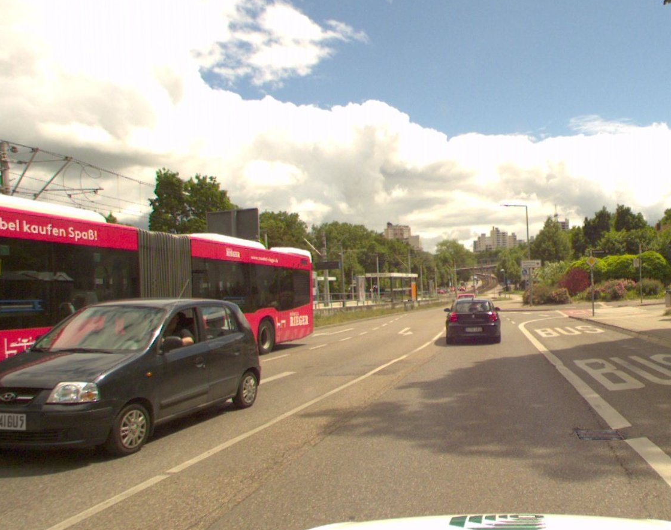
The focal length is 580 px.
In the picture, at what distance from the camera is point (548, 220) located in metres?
69.6

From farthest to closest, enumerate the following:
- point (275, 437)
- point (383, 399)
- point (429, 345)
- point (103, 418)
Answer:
point (429, 345) > point (383, 399) > point (275, 437) > point (103, 418)

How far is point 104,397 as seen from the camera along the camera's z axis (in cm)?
616

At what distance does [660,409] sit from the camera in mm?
6457

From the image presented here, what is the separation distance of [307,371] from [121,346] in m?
4.80

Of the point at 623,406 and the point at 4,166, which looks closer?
the point at 623,406

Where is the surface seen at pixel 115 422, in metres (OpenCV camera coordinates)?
(-1.96, 1.49, 6.17)

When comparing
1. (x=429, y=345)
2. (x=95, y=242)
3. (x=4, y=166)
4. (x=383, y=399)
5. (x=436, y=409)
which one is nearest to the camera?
(x=436, y=409)

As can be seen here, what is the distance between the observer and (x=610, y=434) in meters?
5.85

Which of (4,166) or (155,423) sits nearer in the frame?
(155,423)

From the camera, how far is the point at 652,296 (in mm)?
40068

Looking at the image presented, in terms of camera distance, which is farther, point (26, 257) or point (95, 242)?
point (26, 257)

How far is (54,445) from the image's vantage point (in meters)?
6.04

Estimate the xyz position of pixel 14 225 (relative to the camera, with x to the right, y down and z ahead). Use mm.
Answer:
(-4238, -505, 9623)

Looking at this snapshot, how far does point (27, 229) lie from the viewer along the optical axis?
9861 millimetres

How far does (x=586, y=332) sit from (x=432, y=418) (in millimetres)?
13228

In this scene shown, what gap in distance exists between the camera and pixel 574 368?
10.7 meters

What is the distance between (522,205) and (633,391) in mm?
38749

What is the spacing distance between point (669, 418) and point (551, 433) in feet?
4.90

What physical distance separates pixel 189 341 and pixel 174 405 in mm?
830

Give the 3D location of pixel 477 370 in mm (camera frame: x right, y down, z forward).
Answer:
(2803, 2032, 10983)

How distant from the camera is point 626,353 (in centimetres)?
1200

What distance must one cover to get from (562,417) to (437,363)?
6.08 m
